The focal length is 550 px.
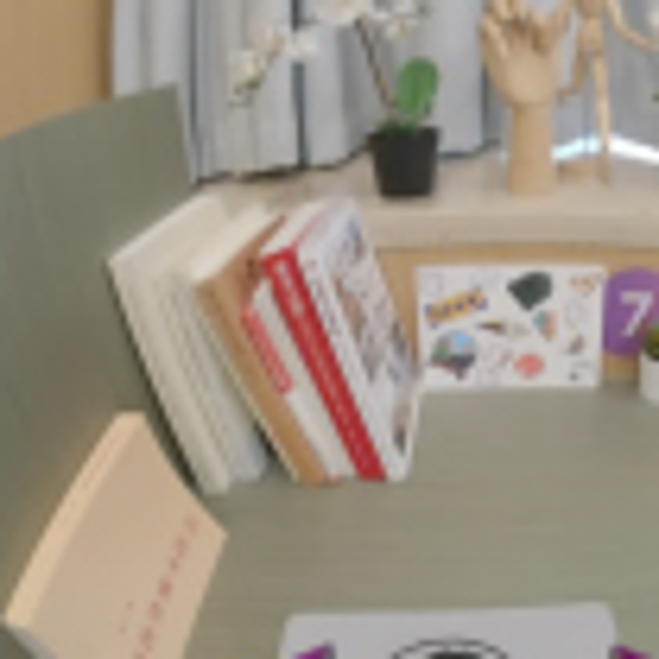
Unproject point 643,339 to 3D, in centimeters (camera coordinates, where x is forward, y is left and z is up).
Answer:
(57.2, -35.9, 0.0)

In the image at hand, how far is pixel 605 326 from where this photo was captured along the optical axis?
57.8cm

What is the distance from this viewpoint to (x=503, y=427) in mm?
555

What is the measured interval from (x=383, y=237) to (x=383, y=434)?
0.715 ft

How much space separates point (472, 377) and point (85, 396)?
1.376 feet

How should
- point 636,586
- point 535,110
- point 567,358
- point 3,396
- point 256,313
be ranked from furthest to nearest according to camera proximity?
point 567,358 → point 535,110 → point 256,313 → point 636,586 → point 3,396

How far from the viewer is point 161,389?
0.505 m

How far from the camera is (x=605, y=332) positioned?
58.1 cm

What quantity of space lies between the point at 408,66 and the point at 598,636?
0.619m

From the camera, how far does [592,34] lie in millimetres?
575

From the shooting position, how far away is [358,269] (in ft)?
1.748

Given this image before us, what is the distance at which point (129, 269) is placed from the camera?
0.453 metres

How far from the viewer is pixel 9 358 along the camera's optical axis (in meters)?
0.326

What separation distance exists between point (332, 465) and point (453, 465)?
4.64 inches

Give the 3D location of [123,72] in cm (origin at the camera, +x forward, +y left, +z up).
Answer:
(82.3, 37.6, 45.0)

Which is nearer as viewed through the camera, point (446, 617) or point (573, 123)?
point (446, 617)

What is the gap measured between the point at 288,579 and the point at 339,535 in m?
0.063

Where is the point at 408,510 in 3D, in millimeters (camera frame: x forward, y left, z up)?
(477, -69, -161)

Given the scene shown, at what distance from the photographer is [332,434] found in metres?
0.508

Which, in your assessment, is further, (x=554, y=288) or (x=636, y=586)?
(x=554, y=288)

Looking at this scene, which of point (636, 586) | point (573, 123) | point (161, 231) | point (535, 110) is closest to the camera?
point (636, 586)

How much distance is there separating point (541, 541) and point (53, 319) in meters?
0.430

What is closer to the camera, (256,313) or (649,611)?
(649,611)
